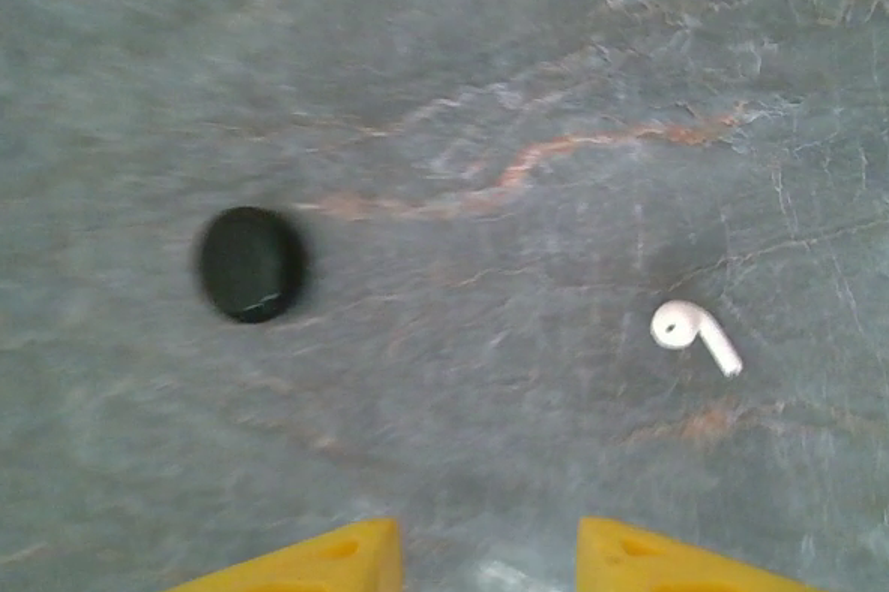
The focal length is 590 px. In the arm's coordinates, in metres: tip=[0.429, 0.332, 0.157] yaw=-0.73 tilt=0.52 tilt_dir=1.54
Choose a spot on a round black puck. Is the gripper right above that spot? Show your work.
Round black puck: at (251, 263)
Spot straight below the gripper: (611, 398)
Error right in the picture ≈ -0.141 m
Error up in the picture ≈ 0.051 m
Picture right, in the arm's axes = (cos(yaw), sin(yaw)) = (cos(-0.73), sin(-0.73)) = (0.745, -0.667)
Picture up, in the arm's axes = (-sin(yaw), cos(yaw)) = (0.667, 0.745)
Move = error right × picture right + error up × picture up = -0.141 × (0.745, -0.667) + 0.051 × (0.667, 0.745) = (-0.071, 0.132) m
Goal = tip + move = (0.429, 0.332) + (-0.071, 0.132) = (0.358, 0.464) m
Length of the move = √((-0.071)² + 0.132²) = 0.150 m
Lined up (within 0.02 m)? 0.150 ≥ 0.02, so no
